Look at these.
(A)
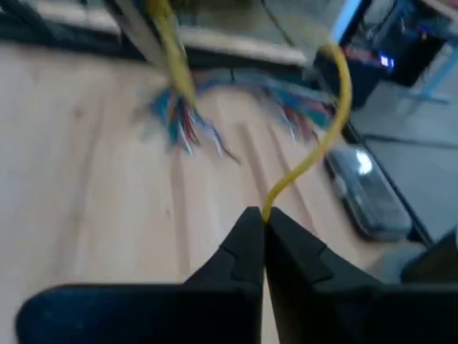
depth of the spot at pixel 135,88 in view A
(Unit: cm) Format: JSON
{"result_cm": 47.3}

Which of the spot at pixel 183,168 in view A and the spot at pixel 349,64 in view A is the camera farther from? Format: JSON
{"result": "spot at pixel 349,64 in view A"}

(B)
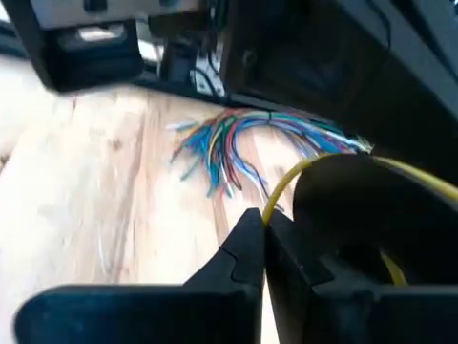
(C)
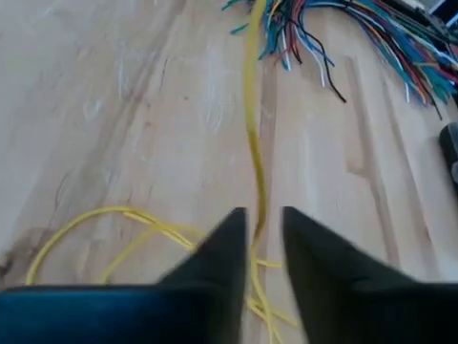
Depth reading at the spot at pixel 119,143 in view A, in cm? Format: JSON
{"result_cm": 38.8}

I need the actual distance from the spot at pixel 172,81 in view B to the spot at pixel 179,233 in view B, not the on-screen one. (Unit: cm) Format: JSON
{"result_cm": 27.6}

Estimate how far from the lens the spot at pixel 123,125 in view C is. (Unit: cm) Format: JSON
{"result_cm": 20.3}

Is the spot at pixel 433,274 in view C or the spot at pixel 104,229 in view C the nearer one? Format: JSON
{"result": "spot at pixel 104,229 in view C"}

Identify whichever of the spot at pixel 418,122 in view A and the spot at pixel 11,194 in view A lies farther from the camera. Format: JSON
{"result": "spot at pixel 418,122 in view A"}

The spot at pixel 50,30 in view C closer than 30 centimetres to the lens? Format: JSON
{"result": true}

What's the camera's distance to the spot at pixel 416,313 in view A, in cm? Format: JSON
{"result_cm": 3.4}

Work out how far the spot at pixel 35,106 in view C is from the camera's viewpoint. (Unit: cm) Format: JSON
{"result_cm": 18.6}

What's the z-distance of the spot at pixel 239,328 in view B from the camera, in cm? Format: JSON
{"result_cm": 3.5}

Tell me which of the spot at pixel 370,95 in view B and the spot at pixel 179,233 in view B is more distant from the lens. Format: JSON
{"result": "spot at pixel 179,233 in view B"}

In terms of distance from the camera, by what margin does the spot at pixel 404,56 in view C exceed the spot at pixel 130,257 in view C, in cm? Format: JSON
{"result_cm": 25.2}

